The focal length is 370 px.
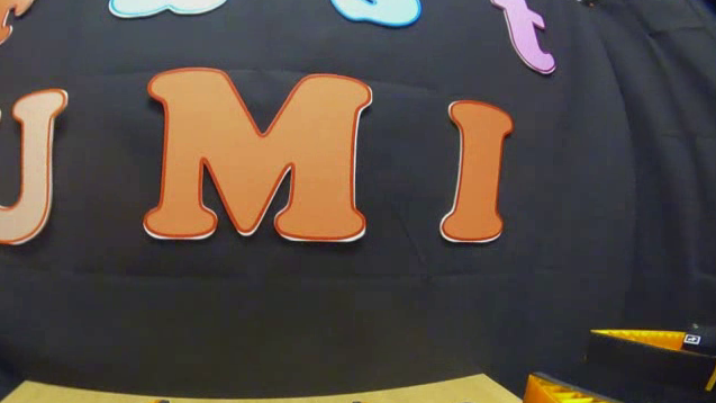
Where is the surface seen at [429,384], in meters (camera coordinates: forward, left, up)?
(0.728, -0.193, -0.462)

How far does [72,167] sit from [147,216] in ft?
0.597

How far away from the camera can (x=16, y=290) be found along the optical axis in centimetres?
46.4

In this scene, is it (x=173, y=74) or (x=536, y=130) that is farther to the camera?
(x=536, y=130)

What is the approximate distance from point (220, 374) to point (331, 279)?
1.037 ft

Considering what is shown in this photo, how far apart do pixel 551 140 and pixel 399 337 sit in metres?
0.567

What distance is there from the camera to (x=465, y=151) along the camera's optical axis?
2.079ft

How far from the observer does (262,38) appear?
21.29 inches

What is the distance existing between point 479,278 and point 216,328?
52.8 centimetres

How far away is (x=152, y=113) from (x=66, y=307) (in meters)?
0.464

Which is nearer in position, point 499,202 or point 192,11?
point 192,11

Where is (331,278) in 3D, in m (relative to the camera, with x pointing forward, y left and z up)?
(0.616, 0.045, -0.152)

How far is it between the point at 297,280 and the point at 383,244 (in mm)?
168

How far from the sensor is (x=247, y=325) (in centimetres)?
59.8

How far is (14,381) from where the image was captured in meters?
0.478

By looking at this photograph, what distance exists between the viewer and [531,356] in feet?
2.518

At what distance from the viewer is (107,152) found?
49.3cm

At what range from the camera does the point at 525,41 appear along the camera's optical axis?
63.2cm

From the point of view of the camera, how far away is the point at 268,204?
571 mm

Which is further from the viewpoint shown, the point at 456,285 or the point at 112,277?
the point at 456,285

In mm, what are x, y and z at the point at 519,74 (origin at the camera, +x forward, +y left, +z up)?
(643, -344, 296)
